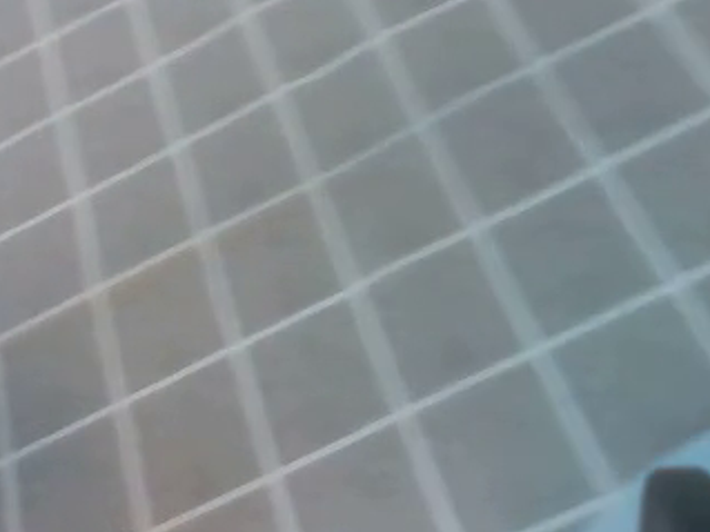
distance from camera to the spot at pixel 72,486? approx. 14.6 in
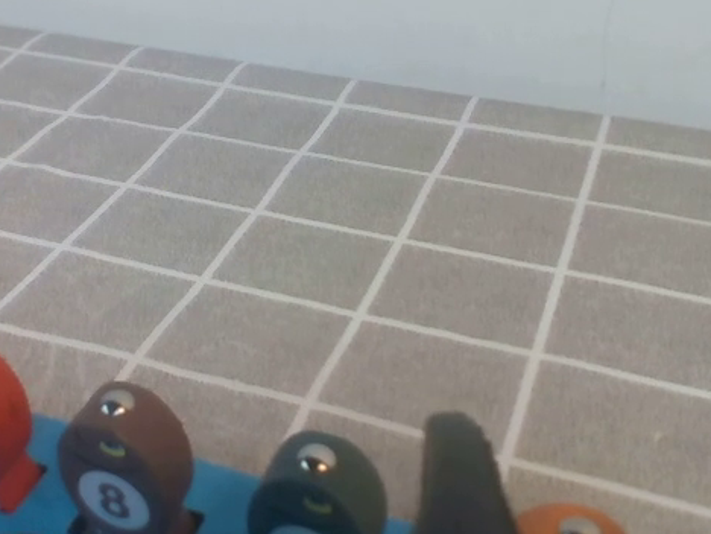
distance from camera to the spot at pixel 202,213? approx. 11.8 in
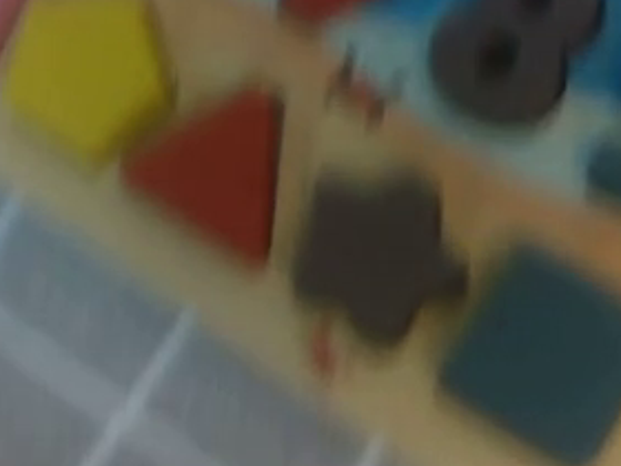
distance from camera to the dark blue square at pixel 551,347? approx. 10.3 in
